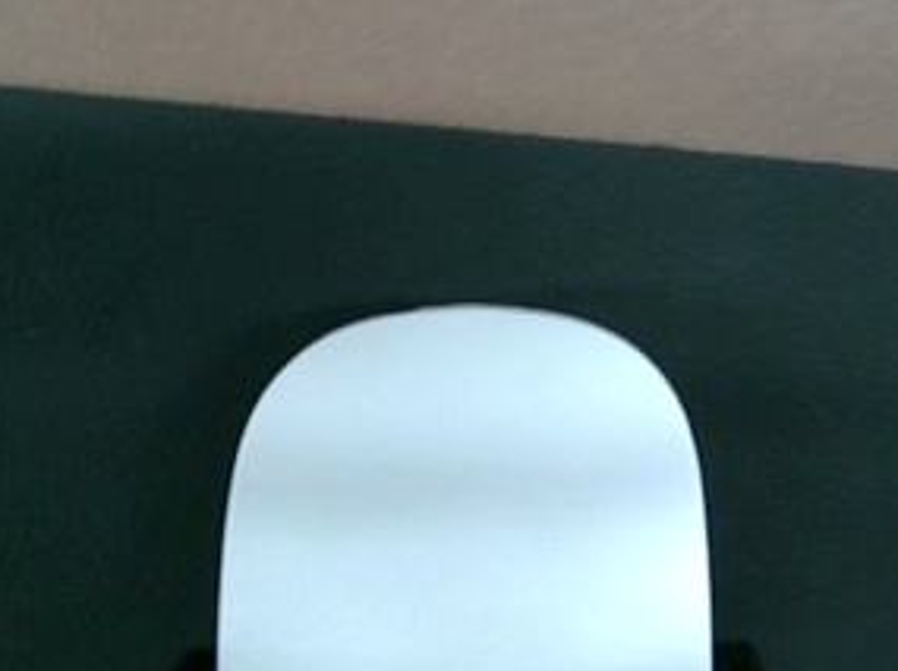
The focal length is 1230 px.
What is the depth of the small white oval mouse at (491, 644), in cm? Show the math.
Physical size ≈ 6.0 cm
Opposite edges: (218, 644), (710, 644)
Apparent size = 710 - 218 = 492 px
Depth = focal length · physical size / apparent size = 1230 · 6.0 / 492 = 15.0 cm
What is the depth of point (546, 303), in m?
0.176
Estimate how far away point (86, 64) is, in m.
0.165
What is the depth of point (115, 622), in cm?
17.8
